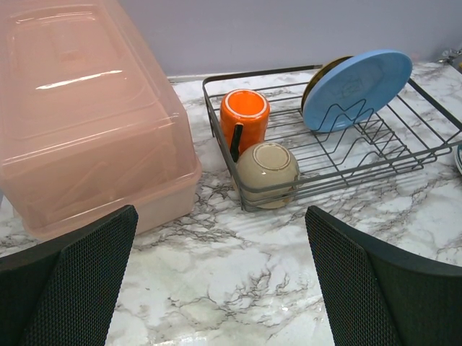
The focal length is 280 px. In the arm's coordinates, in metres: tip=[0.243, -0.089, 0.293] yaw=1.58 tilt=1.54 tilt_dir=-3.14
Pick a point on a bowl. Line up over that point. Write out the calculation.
Bowl: at (267, 165)
Going straight down, the gripper lands at: (215, 322)
Gap right in the picture ~ 0.069 m
Gap up in the picture ~ 0.196 m
Picture right, in the arm's axes = (cos(yaw), sin(yaw)) = (cos(1.58), sin(1.58)) = (-0.009, 1.000)
Picture up, in the arm's axes = (-sin(yaw), cos(yaw)) = (-1.000, -0.009)
Move = gap right * picture right + gap up * picture up = 0.069 * (-0.009, 1.000) + 0.196 * (-1.000, -0.009) = (-0.197, 0.067) m
Goal = tip + move = (0.243, -0.089) + (-0.197, 0.067) = (0.046, -0.022) m
Length of the move = sqrt((-0.197)**2 + 0.067**2) = 0.208 m
Lined up before the move (within 0.02 m)? 0.208 >= 0.02, so no
